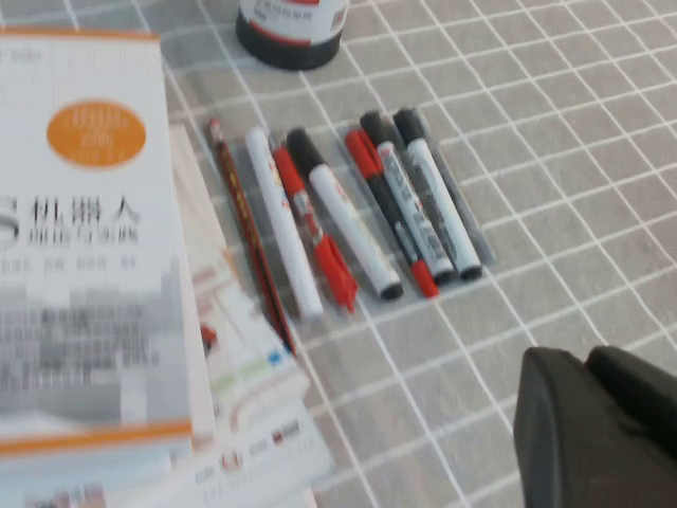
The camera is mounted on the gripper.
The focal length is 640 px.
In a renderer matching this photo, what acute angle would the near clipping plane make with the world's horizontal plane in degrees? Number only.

33

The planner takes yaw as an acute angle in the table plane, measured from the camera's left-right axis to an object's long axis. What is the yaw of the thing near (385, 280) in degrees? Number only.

60

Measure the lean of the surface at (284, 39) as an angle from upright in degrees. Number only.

6

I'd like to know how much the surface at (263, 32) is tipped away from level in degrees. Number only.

84

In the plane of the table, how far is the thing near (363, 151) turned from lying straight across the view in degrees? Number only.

66

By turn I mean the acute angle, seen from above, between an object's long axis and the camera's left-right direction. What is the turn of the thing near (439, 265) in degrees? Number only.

69

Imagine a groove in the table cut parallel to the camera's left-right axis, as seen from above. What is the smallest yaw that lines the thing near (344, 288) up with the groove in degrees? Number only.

64

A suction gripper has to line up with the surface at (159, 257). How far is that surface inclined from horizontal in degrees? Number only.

3

